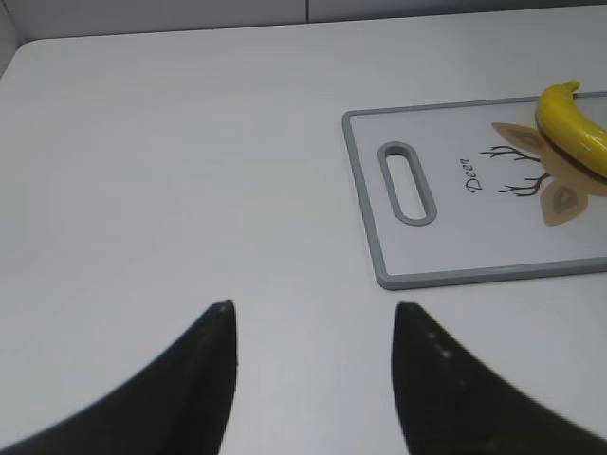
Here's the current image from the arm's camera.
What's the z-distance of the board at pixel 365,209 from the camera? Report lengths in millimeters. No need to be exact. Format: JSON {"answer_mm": 433}
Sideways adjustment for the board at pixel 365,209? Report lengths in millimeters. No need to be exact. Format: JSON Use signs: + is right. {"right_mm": 51}
